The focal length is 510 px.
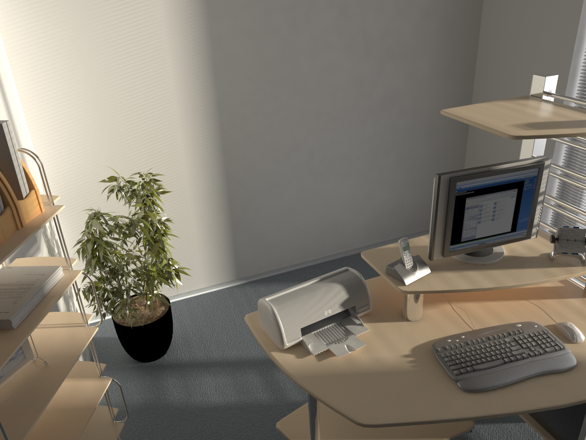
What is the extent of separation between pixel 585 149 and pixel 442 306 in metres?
0.87

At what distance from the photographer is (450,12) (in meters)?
3.45

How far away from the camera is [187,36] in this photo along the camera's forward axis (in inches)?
113

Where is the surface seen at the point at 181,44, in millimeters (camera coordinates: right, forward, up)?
(-630, 2873, 993)

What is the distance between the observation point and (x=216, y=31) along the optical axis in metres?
2.92

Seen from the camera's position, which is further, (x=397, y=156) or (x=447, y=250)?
(x=397, y=156)

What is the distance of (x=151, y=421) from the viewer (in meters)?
2.58

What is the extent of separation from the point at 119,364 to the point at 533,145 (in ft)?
8.20

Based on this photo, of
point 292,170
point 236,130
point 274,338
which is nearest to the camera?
point 274,338

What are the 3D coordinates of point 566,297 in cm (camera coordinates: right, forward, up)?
(116, 214, -33)

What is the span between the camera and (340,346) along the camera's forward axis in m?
1.91

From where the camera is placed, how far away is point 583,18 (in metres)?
2.88

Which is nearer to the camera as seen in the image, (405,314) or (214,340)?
(405,314)

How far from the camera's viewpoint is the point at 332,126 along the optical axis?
3.46m

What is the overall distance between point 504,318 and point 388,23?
2.11 meters

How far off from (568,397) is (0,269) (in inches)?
76.5

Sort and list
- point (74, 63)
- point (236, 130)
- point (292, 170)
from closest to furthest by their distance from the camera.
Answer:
point (74, 63) < point (236, 130) < point (292, 170)

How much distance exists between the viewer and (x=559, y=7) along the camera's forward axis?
298 cm

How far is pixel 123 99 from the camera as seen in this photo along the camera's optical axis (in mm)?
2874

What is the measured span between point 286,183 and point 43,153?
1.51m

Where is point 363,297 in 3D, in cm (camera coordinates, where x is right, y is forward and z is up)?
(29, 205, -31)

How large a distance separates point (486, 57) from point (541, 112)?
5.93 feet
